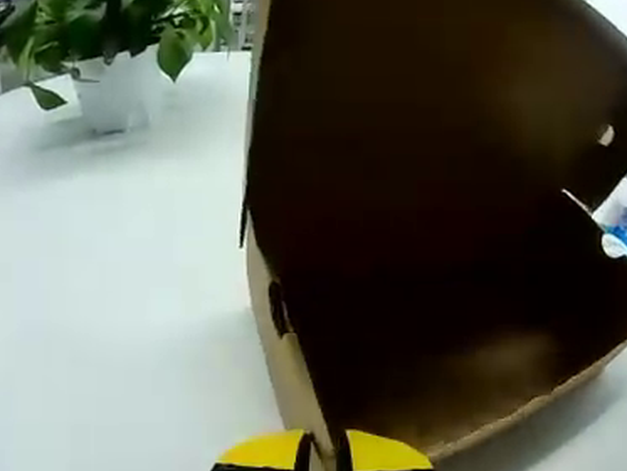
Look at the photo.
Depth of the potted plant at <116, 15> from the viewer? About 31.9 cm.
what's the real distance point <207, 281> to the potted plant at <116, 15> 34.6 cm
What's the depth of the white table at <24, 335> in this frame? 20.3 cm or so.
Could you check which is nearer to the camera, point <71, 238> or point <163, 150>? Point <71, 238> is in front.
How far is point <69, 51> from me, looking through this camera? It's about 31.9 cm away.
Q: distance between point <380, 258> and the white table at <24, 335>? About 28.7 cm.
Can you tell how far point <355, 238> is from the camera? Around 23.0 cm.
